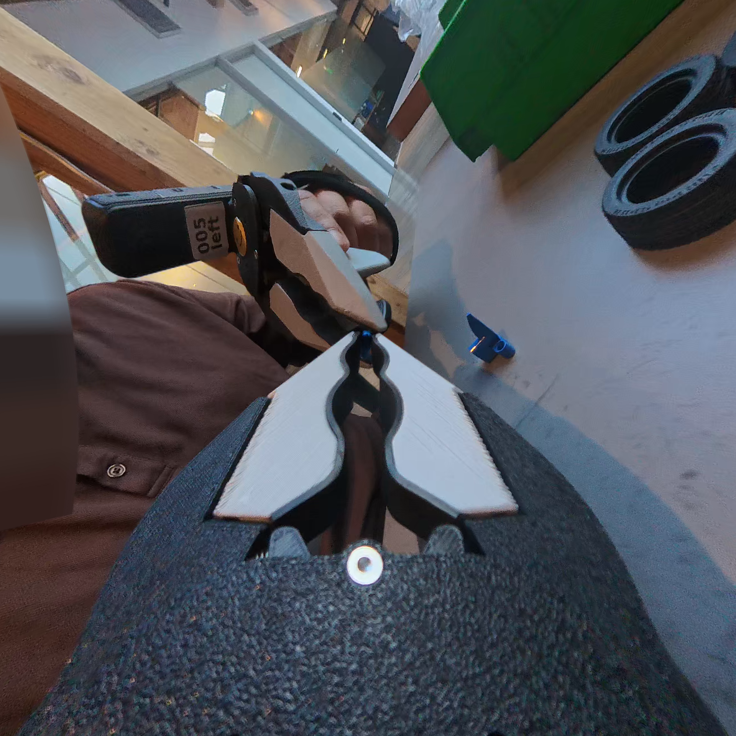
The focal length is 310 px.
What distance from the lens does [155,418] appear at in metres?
0.276

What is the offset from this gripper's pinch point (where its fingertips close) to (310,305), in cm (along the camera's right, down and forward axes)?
(-3.6, -2.5, 4.0)

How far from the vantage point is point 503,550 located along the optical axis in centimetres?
5.8

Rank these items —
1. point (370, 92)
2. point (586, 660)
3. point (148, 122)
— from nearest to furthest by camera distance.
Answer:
point (586, 660)
point (148, 122)
point (370, 92)

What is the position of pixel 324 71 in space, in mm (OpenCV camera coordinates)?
(-647, -4369, 4550)

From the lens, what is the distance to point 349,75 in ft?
15.295

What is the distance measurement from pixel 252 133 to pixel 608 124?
4.637 metres

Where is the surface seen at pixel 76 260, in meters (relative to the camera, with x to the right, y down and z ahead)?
(-2.592, -0.958, 2.742)

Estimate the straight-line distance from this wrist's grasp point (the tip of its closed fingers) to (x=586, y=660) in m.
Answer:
0.127

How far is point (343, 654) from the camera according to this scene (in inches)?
1.66

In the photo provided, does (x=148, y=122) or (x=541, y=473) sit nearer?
(x=541, y=473)

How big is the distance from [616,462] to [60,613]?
313 mm

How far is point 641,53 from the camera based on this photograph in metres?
0.190

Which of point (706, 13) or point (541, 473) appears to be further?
point (706, 13)

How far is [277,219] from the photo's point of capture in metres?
0.175

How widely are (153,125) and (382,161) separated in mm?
4650

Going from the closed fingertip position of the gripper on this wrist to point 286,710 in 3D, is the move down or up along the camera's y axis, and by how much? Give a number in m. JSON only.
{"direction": "down", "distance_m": 0.056}

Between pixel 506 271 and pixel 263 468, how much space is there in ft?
0.643

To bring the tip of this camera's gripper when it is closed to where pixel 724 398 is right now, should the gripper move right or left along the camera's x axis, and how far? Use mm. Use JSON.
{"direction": "right", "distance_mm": 106}

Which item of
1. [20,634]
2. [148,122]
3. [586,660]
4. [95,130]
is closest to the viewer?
[586,660]

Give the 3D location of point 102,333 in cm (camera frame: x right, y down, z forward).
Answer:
(-26.3, -3.4, 30.5)

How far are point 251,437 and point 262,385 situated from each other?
0.276 m

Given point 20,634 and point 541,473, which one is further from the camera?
point 20,634

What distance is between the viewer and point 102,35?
2.509 metres

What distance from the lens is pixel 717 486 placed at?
0.277 feet

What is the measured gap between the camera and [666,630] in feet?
0.265

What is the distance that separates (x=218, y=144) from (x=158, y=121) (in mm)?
3481
